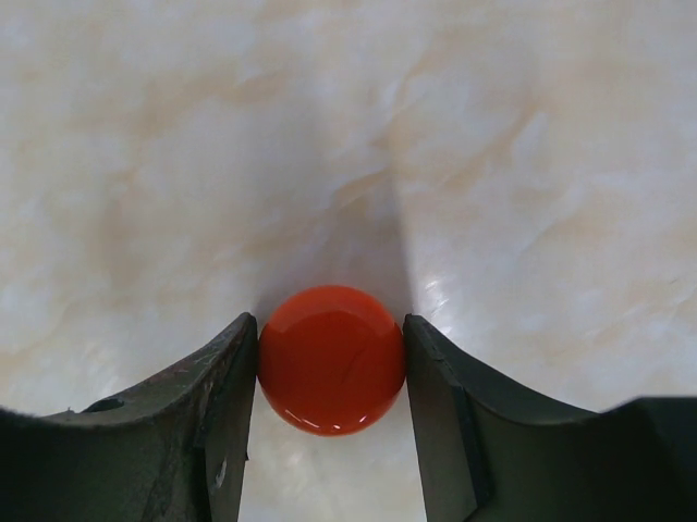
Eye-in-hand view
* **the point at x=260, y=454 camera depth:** 6.2 in
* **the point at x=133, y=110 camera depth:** 5.7 in
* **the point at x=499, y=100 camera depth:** 5.7 in
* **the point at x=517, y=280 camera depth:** 6.0 in
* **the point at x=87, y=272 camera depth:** 5.9 in
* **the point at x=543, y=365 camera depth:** 6.1 in
